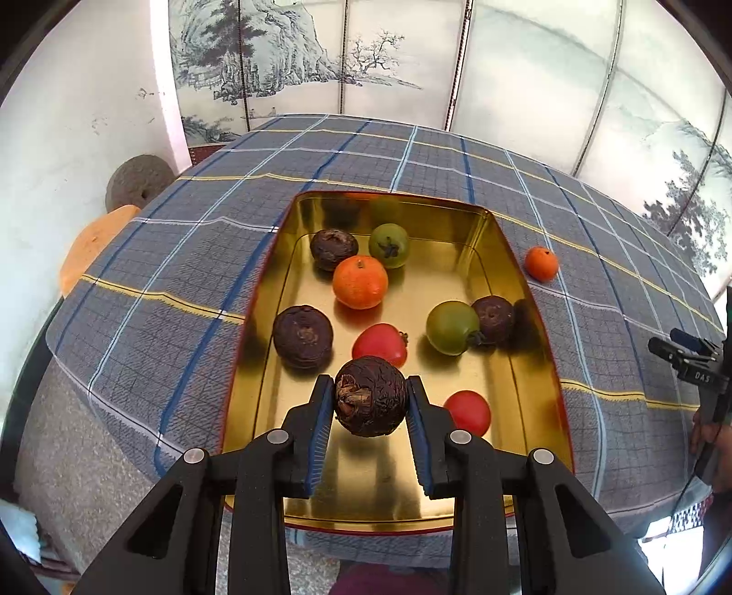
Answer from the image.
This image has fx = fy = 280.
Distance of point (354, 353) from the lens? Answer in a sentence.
Relative to the camera, point (354, 353) sits at a depth of 168mm.
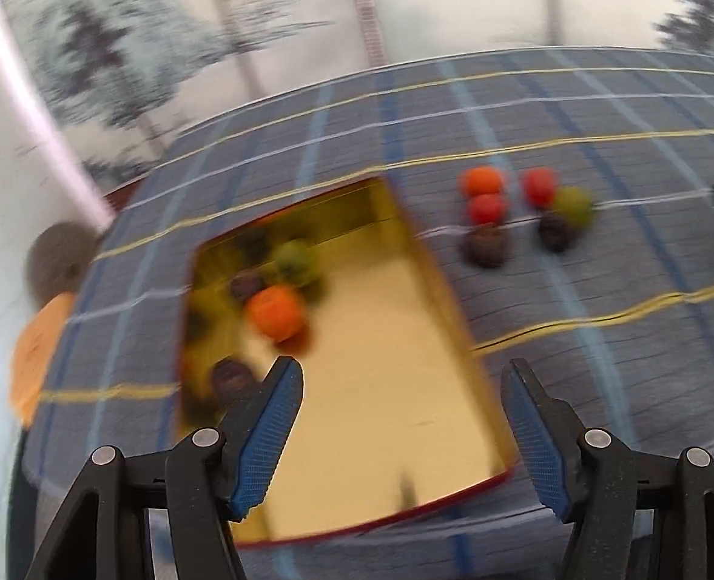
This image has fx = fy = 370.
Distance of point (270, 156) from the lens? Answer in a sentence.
Relative to the camera, point (270, 156) sits at a depth of 462mm.
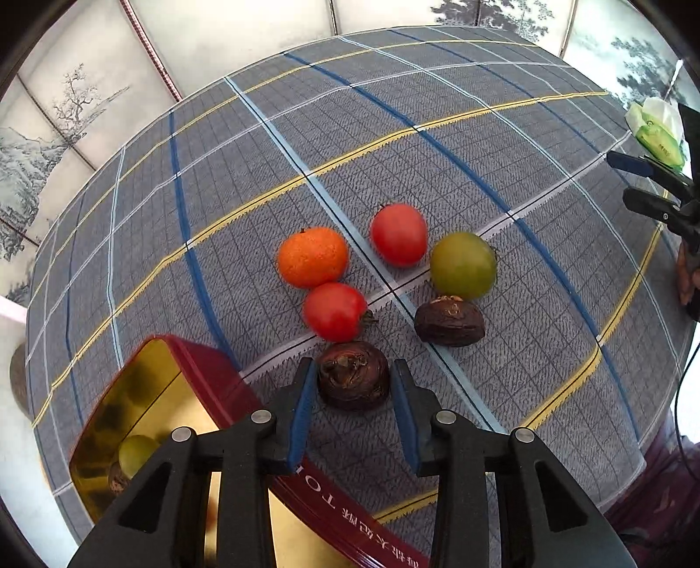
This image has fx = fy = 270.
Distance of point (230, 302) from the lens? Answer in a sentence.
Relative to the camera, point (230, 302) sits at a depth of 156mm.
